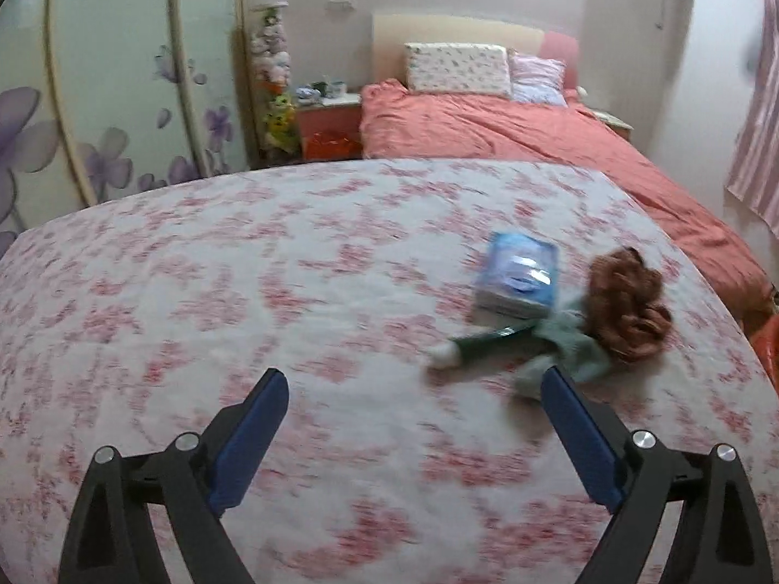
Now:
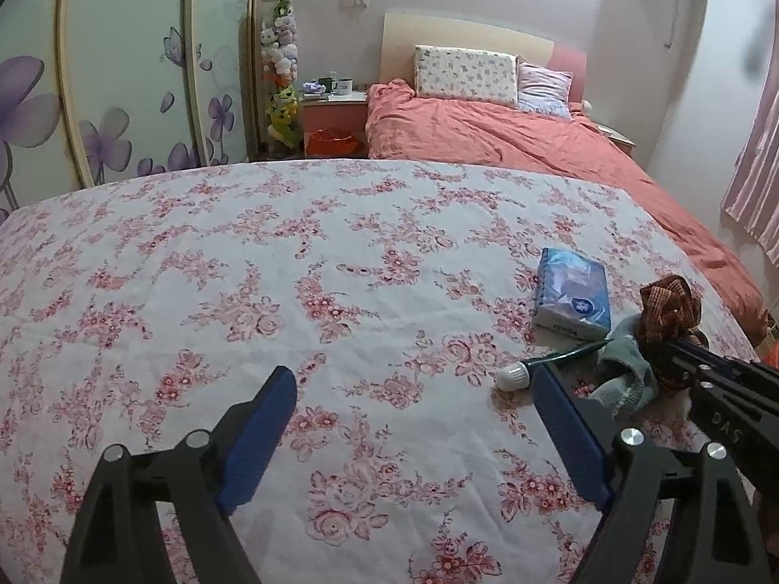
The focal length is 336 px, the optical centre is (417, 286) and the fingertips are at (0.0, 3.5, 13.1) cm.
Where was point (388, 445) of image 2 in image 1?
[323, 415]
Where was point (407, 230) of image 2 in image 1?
[365, 225]
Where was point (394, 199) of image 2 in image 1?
[356, 198]
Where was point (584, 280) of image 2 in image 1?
[530, 261]
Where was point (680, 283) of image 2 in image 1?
[632, 256]
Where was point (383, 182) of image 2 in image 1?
[349, 182]
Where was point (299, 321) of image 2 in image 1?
[259, 310]
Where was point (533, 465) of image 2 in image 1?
[459, 439]
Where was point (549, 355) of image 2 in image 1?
[487, 335]
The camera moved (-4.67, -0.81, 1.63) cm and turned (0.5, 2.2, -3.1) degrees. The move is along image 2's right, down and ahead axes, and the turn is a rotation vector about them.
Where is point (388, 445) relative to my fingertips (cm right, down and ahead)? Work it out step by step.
Match in image 1: (323, 415)
Lens distortion: too large to triangulate
Depth by eye ≈ 14.6 cm
Right of the camera ≈ -1.4 cm
Down from the camera ≈ 7.5 cm
From the fingertips = (right, down, depth) - fingertips = (-1.4, 7.5, 14.6) - (0.0, 3.5, 13.1) = (-1.4, 4.0, 1.5) cm
Is that point where the fingertips would close? no
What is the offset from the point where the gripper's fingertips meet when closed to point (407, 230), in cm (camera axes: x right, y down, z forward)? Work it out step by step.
Match in image 1: (365, 225)
Lens distortion: small
With the camera's turn undone = (365, 225) rotated by (-0.5, -2.2, 3.1) degrees = (355, 225)
Parallax in x = 355 - 407 = -52 px
Pixels from centre = 355 - 417 = -62 px
Depth = (focal length · move right - pixels from centre · move ahead) / parallax = (336 · (-4.67) - (-62) · 1.63) / (-52) = (-1569.12 - (-101.06)) / (-52) = -1468.06 / (-52) = 28.2 cm
Right of the camera = (x - centre x) · depth / focal length = (407 - 417) · 28.2 / 336 = -0.8 cm
Down from the camera = (y - centre y) · depth / focal length = (230 - 286) · 28.2 / 336 = -4.7 cm
From the fingertips = (right, down, depth) - fingertips = (-0.8, -4.7, 28.2) - (0.0, 3.5, 13.1) = (-0.8, -8.2, 15.1) cm
Is that point where the fingertips would close? no
